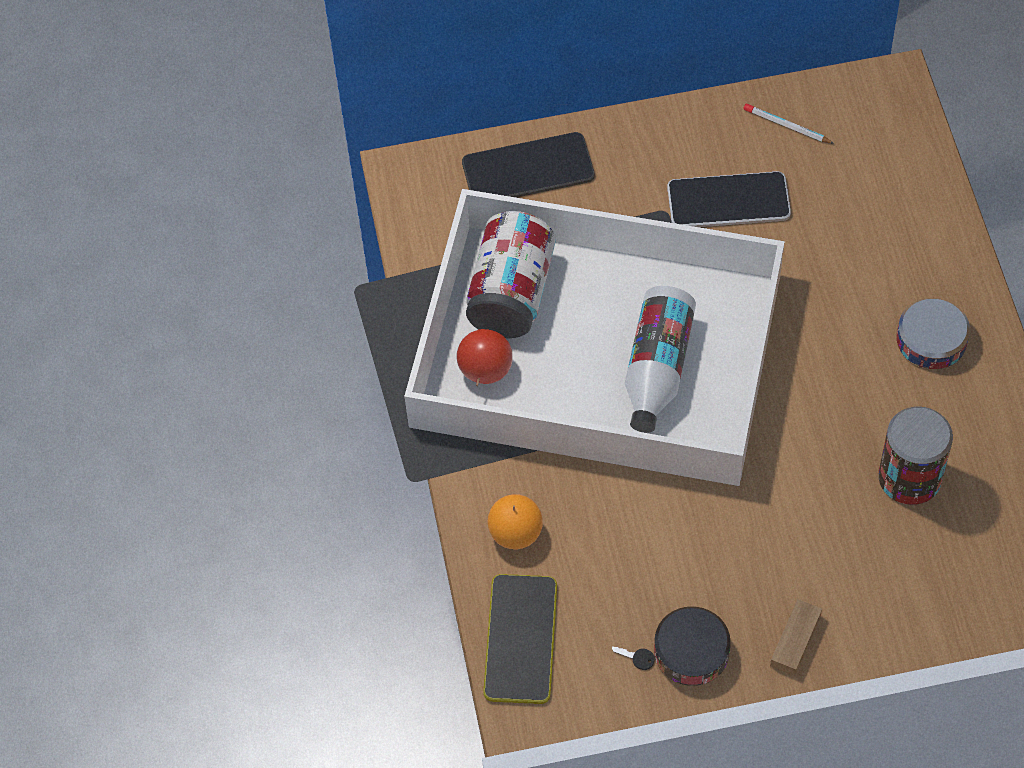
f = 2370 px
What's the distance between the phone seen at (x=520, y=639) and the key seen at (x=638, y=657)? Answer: Roughly 0.13 m
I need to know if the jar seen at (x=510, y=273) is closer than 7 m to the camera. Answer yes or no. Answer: Yes
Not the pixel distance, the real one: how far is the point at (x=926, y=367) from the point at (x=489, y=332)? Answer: Roughly 0.53 m
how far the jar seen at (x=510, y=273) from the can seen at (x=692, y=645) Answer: Roughly 0.51 m
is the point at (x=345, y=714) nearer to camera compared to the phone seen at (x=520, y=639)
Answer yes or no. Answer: No
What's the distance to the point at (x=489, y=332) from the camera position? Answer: Roughly 2.82 m
